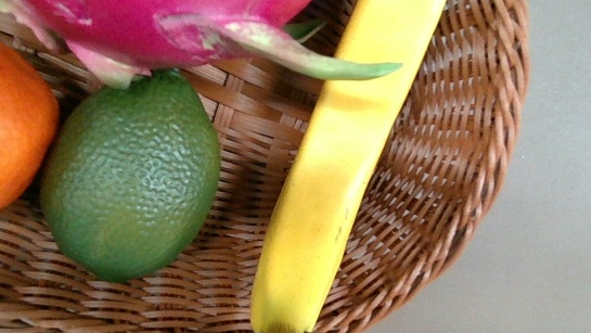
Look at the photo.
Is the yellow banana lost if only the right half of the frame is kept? no
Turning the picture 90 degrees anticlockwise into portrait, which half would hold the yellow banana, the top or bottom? top
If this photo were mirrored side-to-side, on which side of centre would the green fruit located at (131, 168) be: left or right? right
